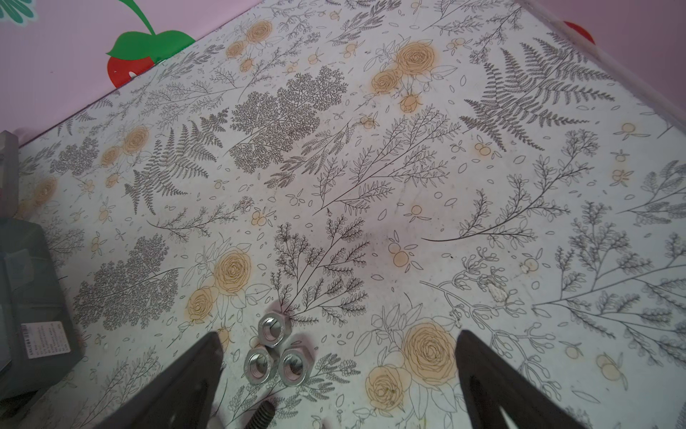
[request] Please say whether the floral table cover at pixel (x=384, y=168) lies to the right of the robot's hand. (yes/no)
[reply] Yes.
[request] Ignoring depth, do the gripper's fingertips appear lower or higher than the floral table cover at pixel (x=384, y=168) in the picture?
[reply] Lower.
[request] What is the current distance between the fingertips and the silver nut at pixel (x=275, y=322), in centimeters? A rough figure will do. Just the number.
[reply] 13
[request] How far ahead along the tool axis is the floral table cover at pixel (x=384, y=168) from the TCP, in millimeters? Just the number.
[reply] 162
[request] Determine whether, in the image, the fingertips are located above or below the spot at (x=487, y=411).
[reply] Above.
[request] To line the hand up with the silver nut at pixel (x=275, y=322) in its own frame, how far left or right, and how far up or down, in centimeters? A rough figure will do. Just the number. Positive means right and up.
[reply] (-5, -8)
